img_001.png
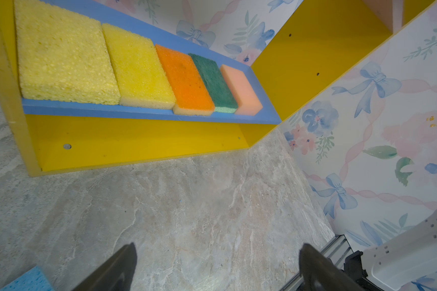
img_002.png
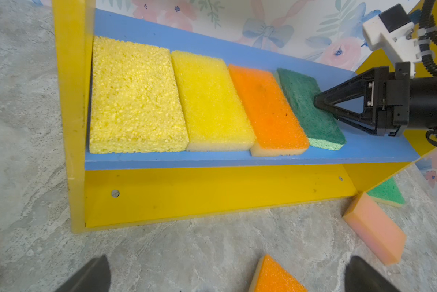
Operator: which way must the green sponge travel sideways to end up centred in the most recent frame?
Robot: left
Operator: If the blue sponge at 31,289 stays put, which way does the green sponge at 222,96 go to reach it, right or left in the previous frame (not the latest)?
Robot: left
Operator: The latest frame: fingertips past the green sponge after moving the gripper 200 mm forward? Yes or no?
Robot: No
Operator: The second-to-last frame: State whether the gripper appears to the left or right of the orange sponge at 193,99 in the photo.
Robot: right
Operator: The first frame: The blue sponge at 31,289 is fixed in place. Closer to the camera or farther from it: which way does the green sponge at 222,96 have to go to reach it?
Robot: closer
